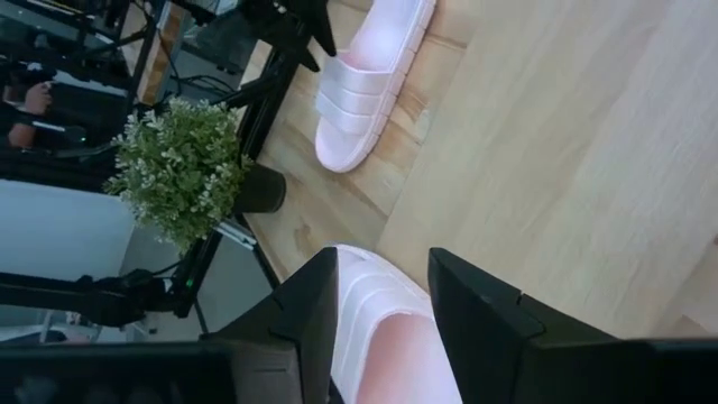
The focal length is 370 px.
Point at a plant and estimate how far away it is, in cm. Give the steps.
Location: (177, 180)
Edges: (113, 140), (237, 193)
Size in the image = √((237 − 113)² + (193 − 140)²) = 135 px
Actual size ≈ 16.1 cm
Depth = focal length × actual size / size in the image = 370 × 16.1 / 135 = 44.1 cm
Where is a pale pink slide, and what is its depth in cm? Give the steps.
Location: (365, 73)
Edges: (328, 61), (398, 92)
Size in the image = √((398 − 328)² + (92 − 61)²) = 77 px
Actual size ≈ 8.4 cm
Depth = focal length × actual size / size in the image = 370 × 8.4 / 77 = 40.4 cm
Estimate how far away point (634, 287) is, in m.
0.197
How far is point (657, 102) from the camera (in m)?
0.202
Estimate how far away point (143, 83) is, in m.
1.413
